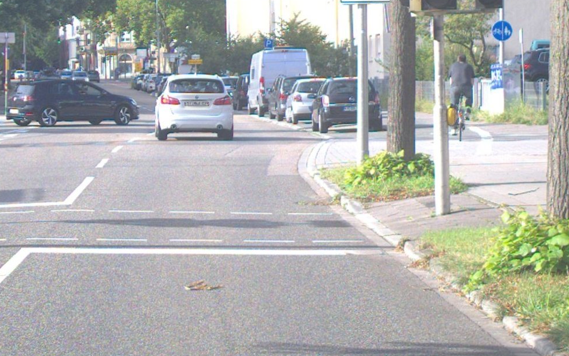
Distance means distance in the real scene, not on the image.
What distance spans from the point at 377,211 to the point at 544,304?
11.2 meters

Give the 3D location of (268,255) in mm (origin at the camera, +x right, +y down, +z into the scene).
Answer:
(-147, 721, 18624)

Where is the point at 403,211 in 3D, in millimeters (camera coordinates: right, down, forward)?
(1431, 397, 23940)

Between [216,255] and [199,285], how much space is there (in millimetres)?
2823

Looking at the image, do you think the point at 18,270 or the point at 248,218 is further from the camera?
the point at 248,218

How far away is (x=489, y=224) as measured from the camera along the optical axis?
21045 millimetres

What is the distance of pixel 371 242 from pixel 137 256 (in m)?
2.96

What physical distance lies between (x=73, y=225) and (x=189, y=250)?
3.12m

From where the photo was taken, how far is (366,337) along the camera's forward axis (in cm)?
1260

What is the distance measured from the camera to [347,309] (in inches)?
558

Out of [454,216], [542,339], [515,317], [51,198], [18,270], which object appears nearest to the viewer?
[542,339]

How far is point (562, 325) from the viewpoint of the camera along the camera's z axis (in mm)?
12171

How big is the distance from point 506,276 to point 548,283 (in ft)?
1.06

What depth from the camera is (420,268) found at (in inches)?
684

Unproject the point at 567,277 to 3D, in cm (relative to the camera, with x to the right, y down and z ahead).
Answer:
(195, 68, 1387)

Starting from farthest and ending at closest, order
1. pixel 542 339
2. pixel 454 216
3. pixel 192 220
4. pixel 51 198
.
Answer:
pixel 51 198, pixel 192 220, pixel 454 216, pixel 542 339

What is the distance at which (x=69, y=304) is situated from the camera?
1419 cm

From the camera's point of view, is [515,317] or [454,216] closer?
[515,317]

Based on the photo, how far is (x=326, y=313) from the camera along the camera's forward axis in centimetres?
1379

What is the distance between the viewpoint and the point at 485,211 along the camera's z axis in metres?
22.6

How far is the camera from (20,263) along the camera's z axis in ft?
57.2

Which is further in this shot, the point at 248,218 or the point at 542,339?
the point at 248,218

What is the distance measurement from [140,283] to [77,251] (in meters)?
3.13
